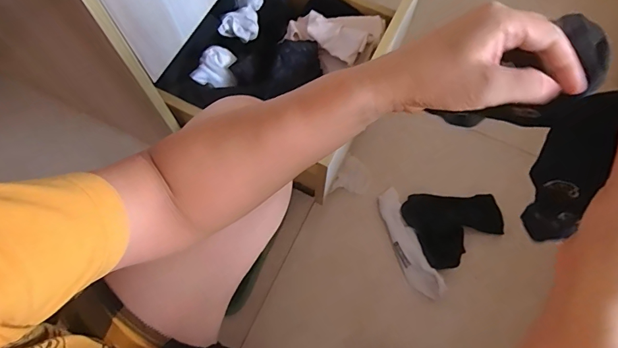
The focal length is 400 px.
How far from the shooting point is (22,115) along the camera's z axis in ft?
3.183

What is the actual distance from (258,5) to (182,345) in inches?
23.83

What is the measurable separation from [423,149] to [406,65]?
0.566 metres

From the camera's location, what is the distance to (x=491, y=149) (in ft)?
2.535

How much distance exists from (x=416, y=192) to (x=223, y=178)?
571 mm

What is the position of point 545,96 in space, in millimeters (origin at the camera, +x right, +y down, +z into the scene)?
(150, -49, 252)

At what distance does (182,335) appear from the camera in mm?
417

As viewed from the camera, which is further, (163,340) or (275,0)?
(275,0)

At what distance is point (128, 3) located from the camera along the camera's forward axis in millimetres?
456

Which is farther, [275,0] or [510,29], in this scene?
[275,0]

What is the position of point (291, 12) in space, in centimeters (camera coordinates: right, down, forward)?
(-3.3, -30.7, 75.6)

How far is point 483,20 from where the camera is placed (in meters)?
0.251

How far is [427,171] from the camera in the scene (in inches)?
31.58

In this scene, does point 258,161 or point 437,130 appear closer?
point 258,161

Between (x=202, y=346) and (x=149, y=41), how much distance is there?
1.258 ft

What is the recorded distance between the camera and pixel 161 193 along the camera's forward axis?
30.4 cm

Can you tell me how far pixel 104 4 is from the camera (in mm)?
424

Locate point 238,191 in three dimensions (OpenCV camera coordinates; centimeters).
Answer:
(-5.7, 1.4, 32.0)

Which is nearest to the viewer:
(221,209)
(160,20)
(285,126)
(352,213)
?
(285,126)

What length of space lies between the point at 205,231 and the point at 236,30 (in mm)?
488

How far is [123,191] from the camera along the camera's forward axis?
296 millimetres

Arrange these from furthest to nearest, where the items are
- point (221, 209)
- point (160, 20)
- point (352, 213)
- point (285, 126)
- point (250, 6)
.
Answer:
point (352, 213) > point (250, 6) > point (160, 20) > point (221, 209) > point (285, 126)

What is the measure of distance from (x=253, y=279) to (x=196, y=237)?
45.2 cm
